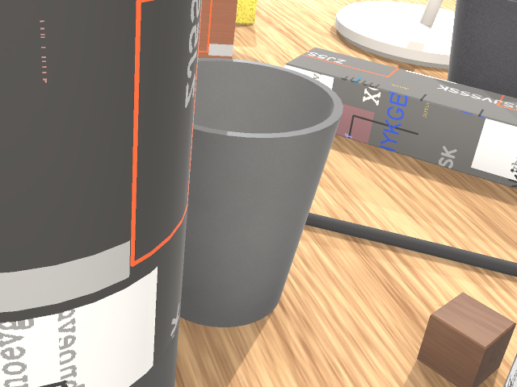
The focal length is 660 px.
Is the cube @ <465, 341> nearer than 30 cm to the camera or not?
yes
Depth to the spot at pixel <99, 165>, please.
It's 12.2 cm away.
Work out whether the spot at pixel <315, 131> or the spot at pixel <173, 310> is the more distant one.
The spot at pixel <315, 131> is deeper.
